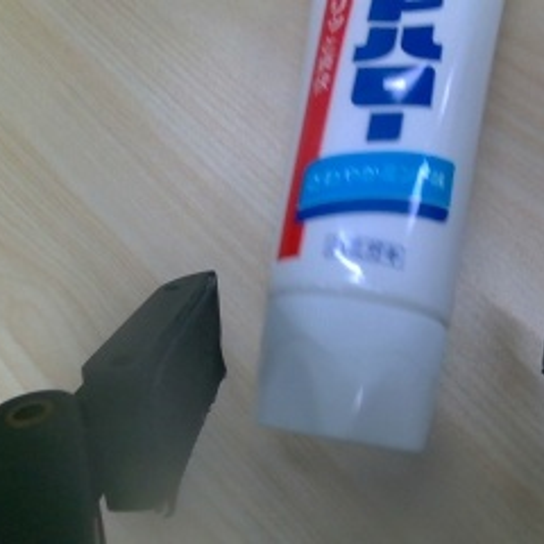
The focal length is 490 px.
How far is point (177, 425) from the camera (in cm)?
7.4
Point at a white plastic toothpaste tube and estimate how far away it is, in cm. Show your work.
Location: (402, 51)
Edges: (289, 198), (461, 226)
Apparent size = √((461 − 289)² + (226 − 198)²) = 174 px
Physical size ≈ 3.6 cm
Distance = focal length × physical size / apparent size = 490 × 3.6 / 174 = 10.1 cm
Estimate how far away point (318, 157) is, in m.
0.103
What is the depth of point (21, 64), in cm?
15.7
